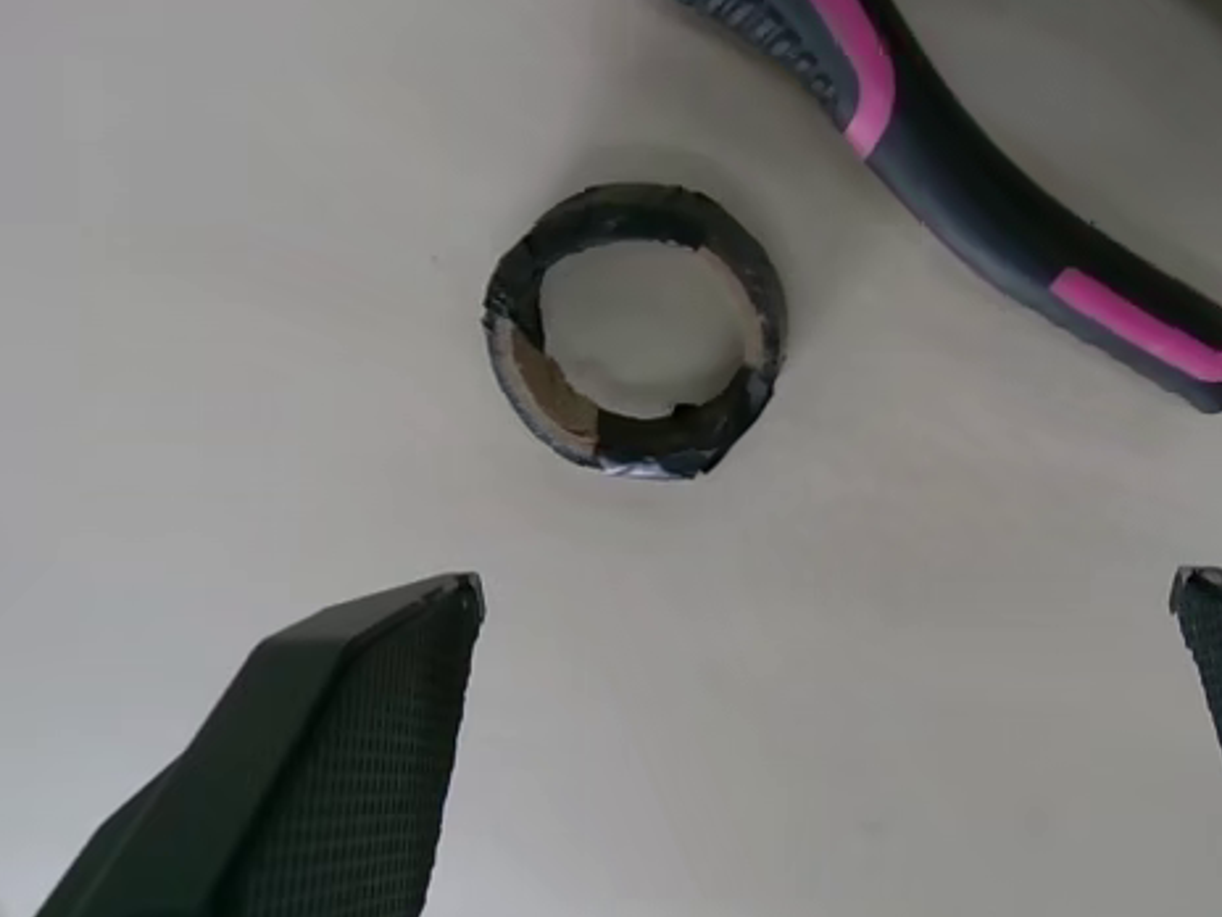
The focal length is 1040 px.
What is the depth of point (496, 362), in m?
0.146
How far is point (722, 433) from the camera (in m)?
0.145
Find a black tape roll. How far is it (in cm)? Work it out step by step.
Pixel: (680, 446)
Edges: (534, 226), (741, 433)
Apparent span = √((741 − 534)² + (433 − 226)²) = 293 px
Physical span ≈ 3.9 cm
Depth = focal length × physical span / apparent span = 1040 × 3.9 / 293 = 13.8 cm
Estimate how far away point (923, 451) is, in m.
0.154
